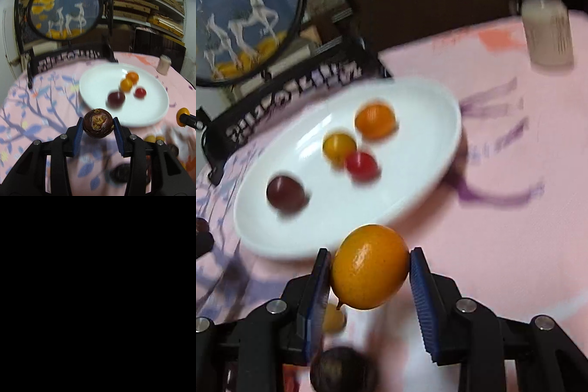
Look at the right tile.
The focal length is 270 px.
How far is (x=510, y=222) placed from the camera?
17.1cm

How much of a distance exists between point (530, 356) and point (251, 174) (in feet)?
1.091

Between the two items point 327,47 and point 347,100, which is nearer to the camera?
point 347,100

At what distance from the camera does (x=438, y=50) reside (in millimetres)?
434

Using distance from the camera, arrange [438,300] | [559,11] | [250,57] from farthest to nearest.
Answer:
1. [250,57]
2. [559,11]
3. [438,300]

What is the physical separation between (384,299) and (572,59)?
1.173 feet

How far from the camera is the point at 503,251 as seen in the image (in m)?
0.160

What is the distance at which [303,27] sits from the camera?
38.63 inches

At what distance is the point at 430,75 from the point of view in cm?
37.1

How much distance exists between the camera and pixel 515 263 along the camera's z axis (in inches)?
5.96

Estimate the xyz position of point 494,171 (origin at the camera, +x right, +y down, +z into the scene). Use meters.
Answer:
(0.083, -0.019, 0.206)

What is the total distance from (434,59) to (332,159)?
27.4 cm

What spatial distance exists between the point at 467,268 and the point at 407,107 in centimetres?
20.3

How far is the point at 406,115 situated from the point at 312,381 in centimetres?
27.1

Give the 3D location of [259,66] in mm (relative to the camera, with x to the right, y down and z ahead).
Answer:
(-231, -229, 389)

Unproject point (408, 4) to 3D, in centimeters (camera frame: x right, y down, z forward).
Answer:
(8.1, -76.7, 87.0)

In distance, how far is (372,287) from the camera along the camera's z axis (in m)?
0.109

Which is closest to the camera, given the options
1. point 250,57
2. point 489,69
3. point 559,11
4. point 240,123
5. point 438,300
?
point 438,300

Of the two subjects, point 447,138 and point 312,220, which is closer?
point 447,138

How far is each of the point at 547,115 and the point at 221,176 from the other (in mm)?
544

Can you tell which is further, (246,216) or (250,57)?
(250,57)

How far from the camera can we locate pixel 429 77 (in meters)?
0.367

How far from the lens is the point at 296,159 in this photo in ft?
1.094
